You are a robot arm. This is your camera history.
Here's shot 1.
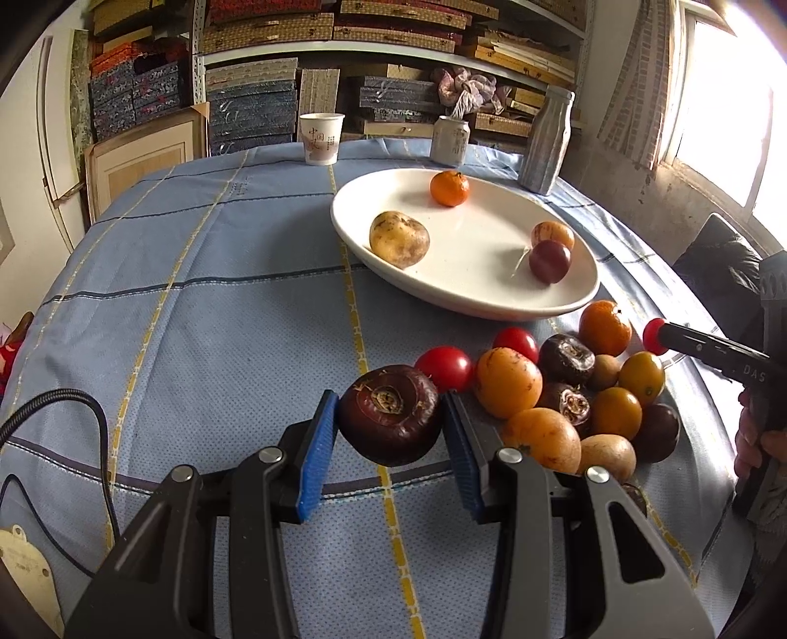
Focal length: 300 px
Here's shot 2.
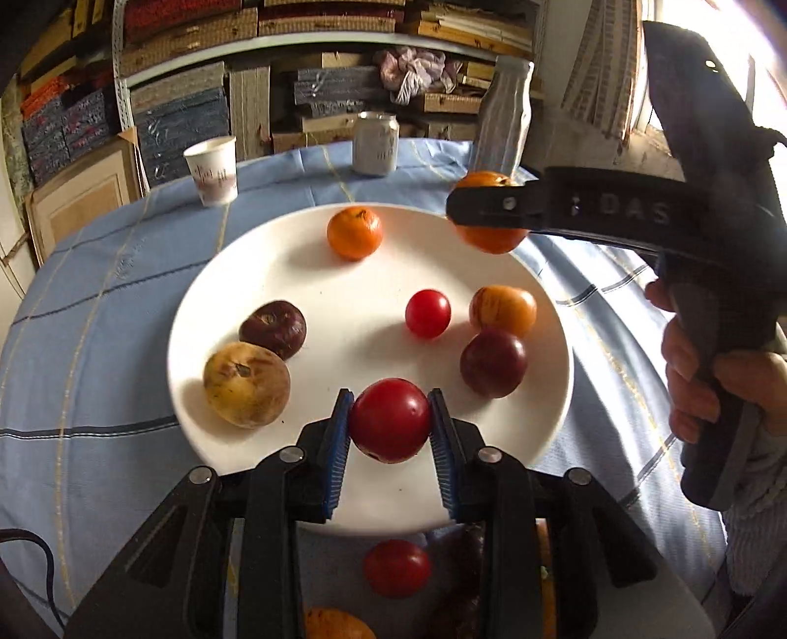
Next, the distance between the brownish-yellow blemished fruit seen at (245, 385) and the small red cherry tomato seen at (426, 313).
0.112 m.
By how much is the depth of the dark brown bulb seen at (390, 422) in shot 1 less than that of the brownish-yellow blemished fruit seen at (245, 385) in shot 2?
0.021 m.
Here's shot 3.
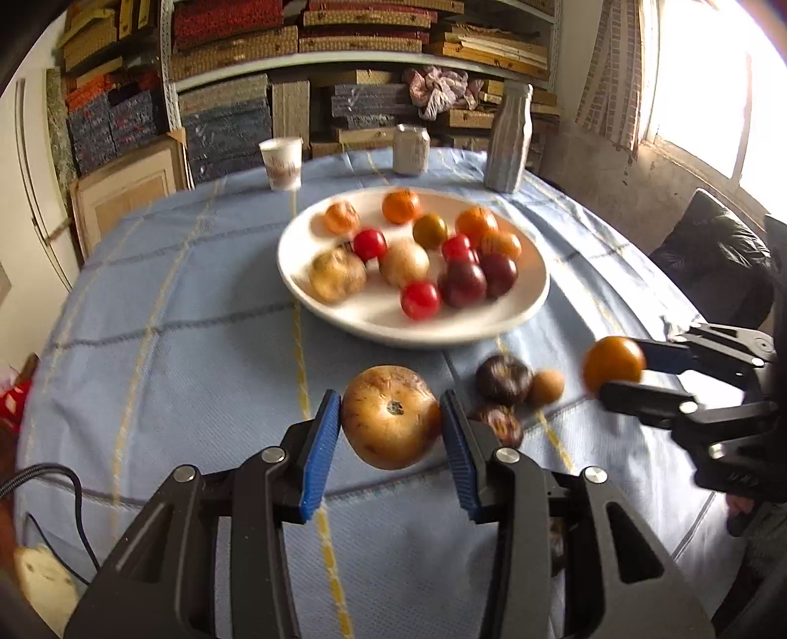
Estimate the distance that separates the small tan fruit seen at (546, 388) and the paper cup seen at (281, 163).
0.469 m.
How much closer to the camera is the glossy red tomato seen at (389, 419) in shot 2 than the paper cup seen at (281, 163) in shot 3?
0.312 m.
